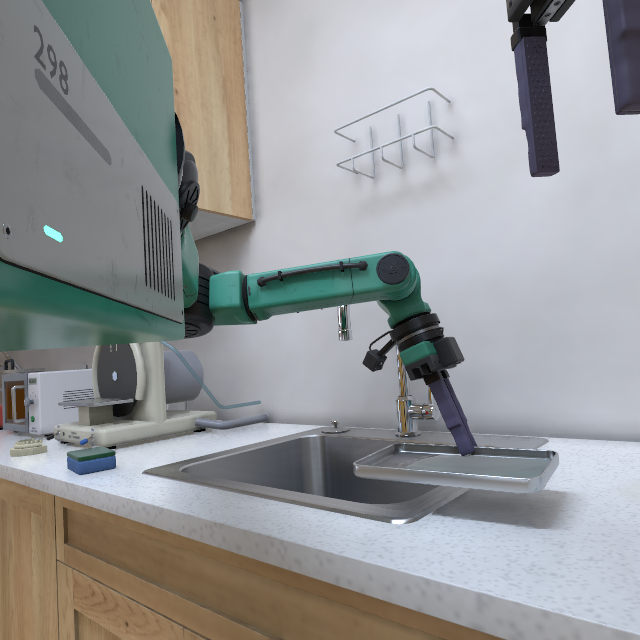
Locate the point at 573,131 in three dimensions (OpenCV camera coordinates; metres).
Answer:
(0.460, -0.342, 0.893)

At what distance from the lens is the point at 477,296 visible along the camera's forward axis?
100.8 centimetres

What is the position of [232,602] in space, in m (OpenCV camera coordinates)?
(-0.110, 0.356, 0.620)

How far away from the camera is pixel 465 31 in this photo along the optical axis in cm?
103.0

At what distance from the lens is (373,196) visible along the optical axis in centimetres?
117.7

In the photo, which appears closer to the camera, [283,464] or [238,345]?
[283,464]

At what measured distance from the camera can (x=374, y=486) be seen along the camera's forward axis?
3.333 feet

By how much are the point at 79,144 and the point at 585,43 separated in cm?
100.4

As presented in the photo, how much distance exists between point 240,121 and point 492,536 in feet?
4.307

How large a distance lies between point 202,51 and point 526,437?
4.172 ft

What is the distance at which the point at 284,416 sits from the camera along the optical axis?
136.4cm

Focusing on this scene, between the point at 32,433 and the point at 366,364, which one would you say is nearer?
the point at 366,364

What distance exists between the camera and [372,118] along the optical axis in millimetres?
1181

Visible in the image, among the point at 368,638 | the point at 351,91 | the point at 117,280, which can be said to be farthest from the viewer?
the point at 351,91

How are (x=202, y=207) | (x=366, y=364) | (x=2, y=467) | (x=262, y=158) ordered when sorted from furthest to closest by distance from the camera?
(x=262, y=158)
(x=202, y=207)
(x=2, y=467)
(x=366, y=364)

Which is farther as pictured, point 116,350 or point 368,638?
point 116,350

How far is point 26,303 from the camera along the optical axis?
133 millimetres

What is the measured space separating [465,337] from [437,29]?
0.673m

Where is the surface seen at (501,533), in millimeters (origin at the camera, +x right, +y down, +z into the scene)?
(174, 204, 471)

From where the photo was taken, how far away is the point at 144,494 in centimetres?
70.9

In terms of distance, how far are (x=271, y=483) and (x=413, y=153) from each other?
2.576 feet

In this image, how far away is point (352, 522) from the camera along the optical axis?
1.740ft

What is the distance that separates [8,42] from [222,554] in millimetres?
618
